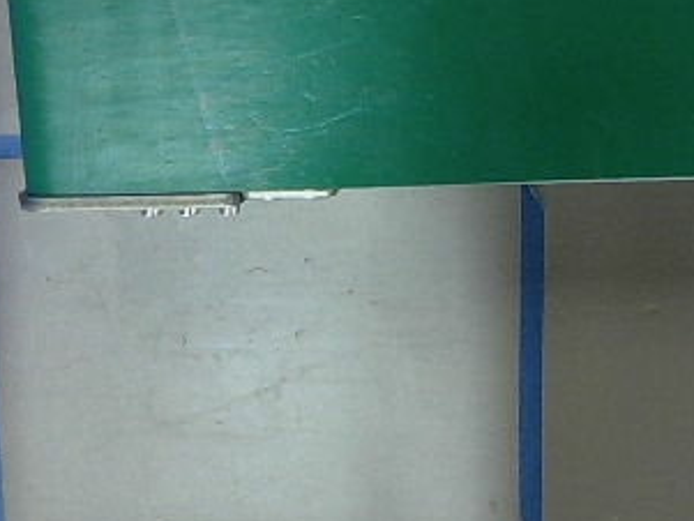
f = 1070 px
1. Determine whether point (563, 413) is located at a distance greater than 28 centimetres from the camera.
Yes.
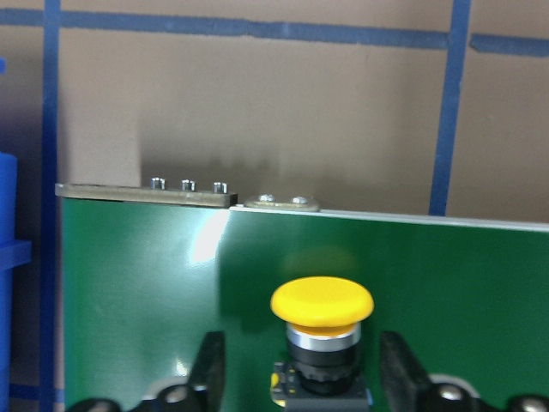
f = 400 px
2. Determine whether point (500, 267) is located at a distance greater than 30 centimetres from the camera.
No.
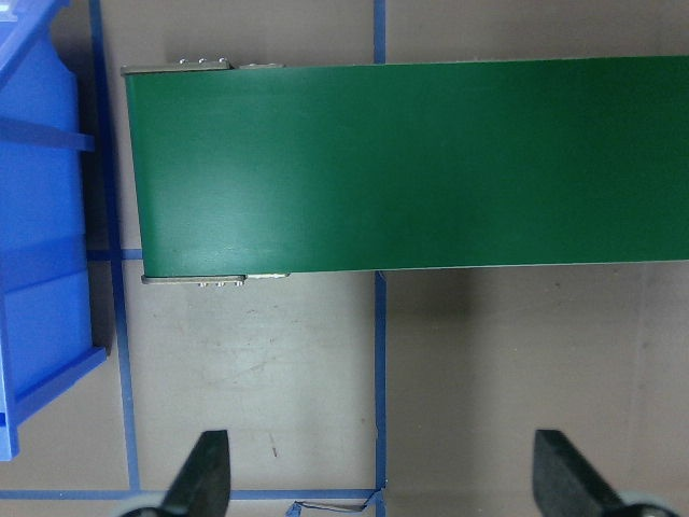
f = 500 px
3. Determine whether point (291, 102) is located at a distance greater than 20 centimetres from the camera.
Yes.
